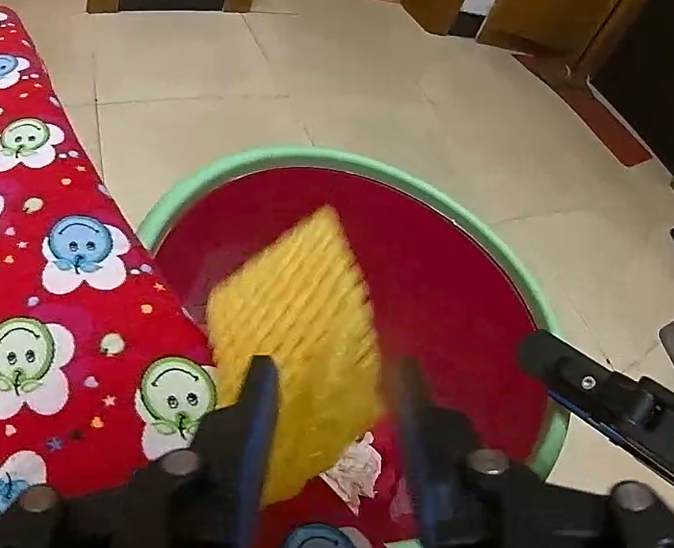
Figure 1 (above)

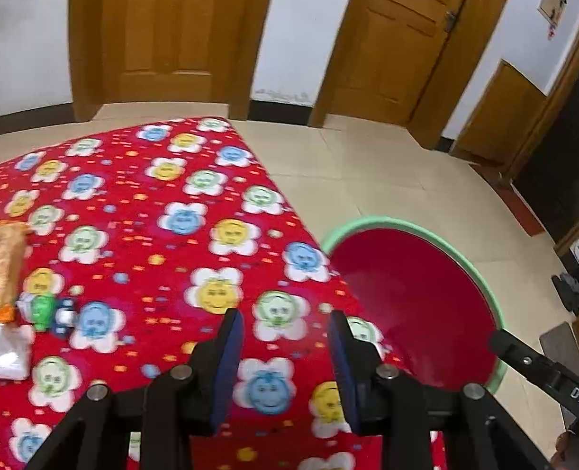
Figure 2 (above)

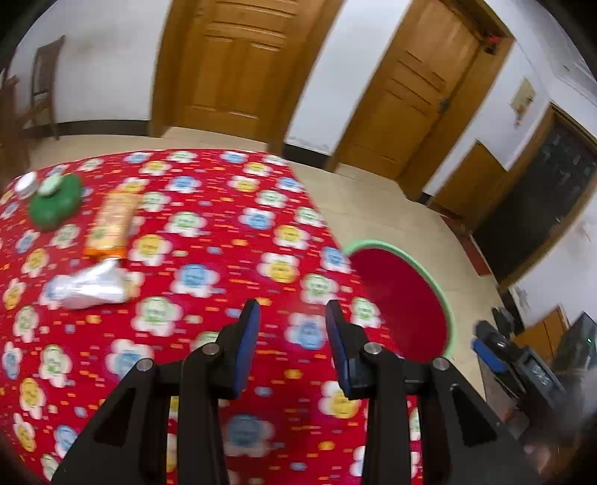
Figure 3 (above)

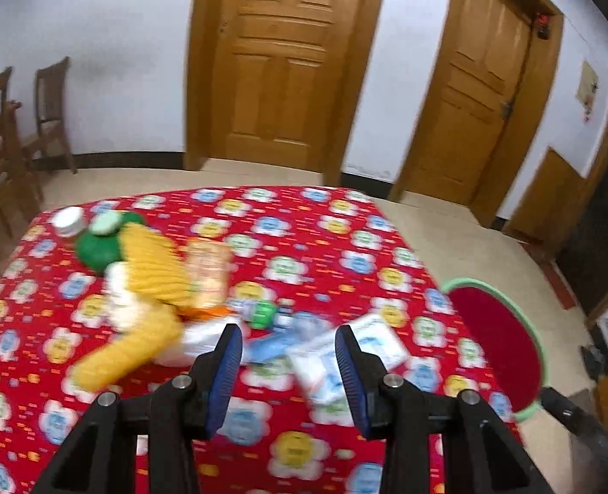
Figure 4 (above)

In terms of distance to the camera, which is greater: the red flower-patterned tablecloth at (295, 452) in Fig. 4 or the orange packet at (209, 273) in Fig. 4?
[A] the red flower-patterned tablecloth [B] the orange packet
[B] the orange packet
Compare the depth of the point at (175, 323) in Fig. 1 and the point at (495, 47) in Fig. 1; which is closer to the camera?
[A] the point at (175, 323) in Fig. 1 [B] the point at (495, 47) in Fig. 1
[A] the point at (175, 323) in Fig. 1
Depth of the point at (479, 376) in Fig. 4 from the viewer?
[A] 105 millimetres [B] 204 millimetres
[B] 204 millimetres
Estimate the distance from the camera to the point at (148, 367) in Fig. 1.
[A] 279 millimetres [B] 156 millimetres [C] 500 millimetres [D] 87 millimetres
[B] 156 millimetres
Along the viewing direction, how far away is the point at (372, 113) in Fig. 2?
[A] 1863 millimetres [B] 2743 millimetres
[A] 1863 millimetres
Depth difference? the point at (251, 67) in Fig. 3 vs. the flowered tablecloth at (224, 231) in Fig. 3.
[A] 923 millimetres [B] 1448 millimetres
[A] 923 millimetres
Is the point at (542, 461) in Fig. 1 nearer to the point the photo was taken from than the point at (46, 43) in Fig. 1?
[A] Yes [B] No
[A] Yes
